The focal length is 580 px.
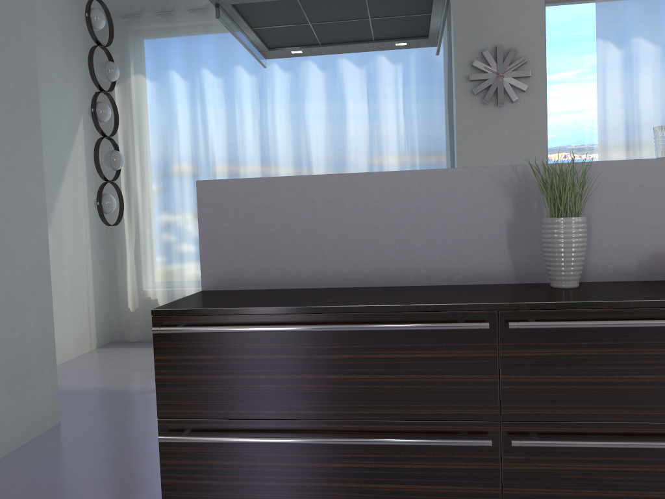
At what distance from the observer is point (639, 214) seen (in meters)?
2.11

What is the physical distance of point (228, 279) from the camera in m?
2.33

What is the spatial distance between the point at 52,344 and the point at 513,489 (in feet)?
8.74

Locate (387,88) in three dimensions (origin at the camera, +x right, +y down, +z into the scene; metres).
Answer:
(0.49, -1.43, 5.11)

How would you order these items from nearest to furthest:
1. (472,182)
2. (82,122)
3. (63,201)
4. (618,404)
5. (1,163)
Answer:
(618,404)
(472,182)
(1,163)
(63,201)
(82,122)

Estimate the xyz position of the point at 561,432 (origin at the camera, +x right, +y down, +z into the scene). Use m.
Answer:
(0.69, 0.55, 1.73)

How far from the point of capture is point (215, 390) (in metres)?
1.86

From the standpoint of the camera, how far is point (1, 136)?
2.94 m

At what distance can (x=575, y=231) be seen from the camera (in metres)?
1.96

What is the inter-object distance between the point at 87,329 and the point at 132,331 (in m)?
0.41

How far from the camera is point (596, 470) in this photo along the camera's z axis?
1727 millimetres

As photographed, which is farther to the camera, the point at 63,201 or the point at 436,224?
the point at 63,201

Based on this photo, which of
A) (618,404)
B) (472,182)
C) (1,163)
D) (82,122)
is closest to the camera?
(618,404)

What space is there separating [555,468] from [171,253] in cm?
435

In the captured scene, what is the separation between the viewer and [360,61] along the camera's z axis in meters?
5.07

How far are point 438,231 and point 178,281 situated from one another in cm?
378

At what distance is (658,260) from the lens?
212cm

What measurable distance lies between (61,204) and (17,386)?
89.8 inches

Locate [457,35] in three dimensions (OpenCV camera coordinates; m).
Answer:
(1.07, -1.83, 4.92)

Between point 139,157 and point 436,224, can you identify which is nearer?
point 436,224

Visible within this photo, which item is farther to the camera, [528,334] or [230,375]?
[230,375]

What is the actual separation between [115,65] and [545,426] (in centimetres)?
404

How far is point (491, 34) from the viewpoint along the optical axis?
16.0ft
